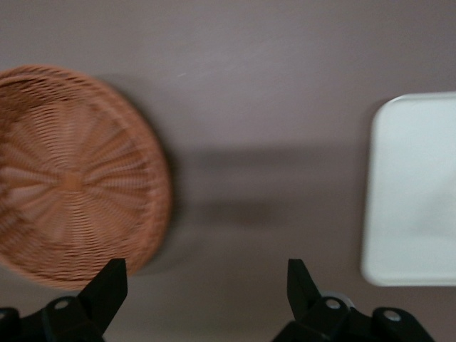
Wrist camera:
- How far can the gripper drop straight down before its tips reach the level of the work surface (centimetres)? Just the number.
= 22.3
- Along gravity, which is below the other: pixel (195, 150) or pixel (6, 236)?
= pixel (195, 150)
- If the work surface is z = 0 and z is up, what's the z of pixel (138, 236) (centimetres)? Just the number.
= 2.5
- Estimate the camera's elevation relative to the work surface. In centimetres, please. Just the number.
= 36.8
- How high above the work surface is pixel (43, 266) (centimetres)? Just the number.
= 3.8
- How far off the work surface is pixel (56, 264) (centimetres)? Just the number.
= 3.2
